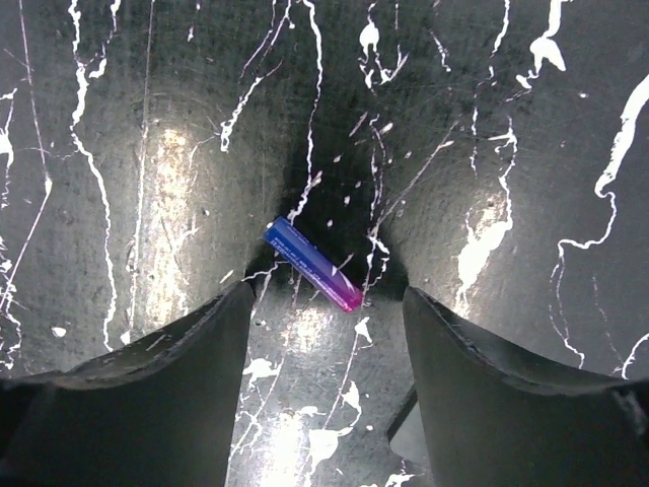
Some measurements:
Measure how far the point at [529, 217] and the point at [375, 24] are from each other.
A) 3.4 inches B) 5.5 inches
A)

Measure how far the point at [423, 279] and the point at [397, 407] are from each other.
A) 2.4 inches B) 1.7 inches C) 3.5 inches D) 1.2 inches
A)

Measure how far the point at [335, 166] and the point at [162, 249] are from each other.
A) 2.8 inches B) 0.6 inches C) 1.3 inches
A)

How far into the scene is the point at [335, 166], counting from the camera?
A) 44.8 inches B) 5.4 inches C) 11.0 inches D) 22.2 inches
B)

